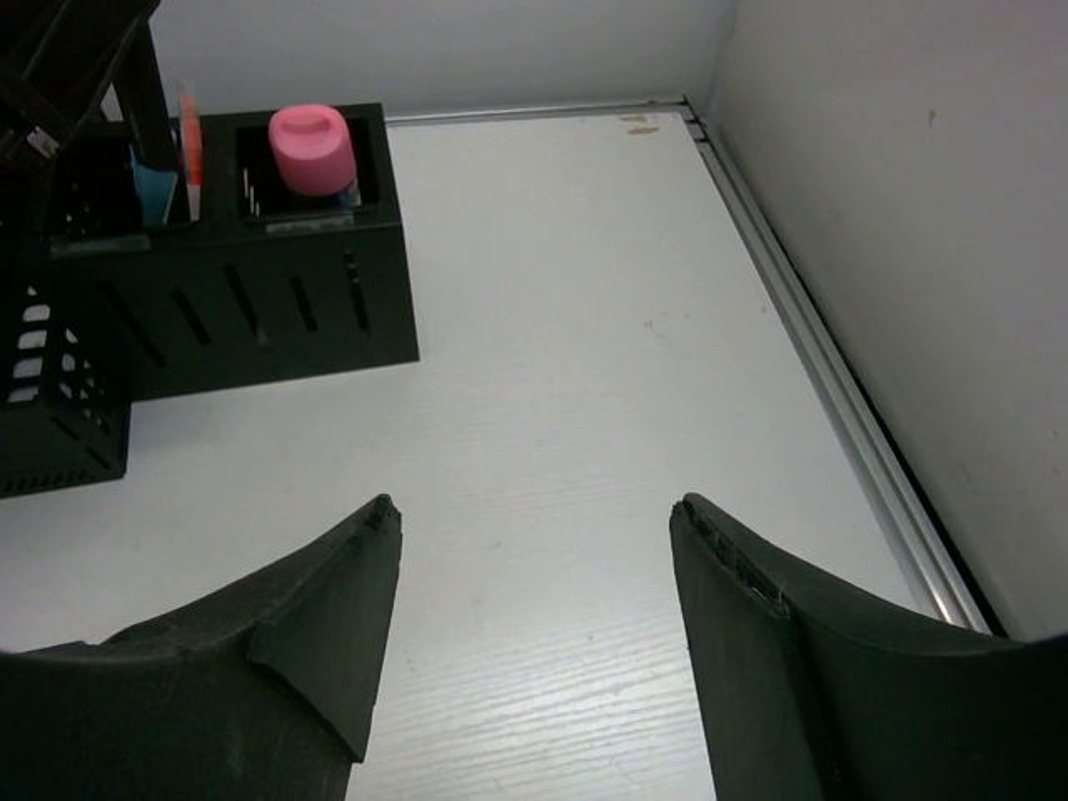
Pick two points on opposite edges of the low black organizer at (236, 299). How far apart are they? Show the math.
Real size ≈ 18.1 cm
Edges: (26, 275), (401, 226)
Size in pixels = √((401 - 26)² + (275 - 226)²) = 378 px
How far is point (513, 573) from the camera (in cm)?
38.5
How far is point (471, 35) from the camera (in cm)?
58.6
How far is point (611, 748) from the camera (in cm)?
34.1
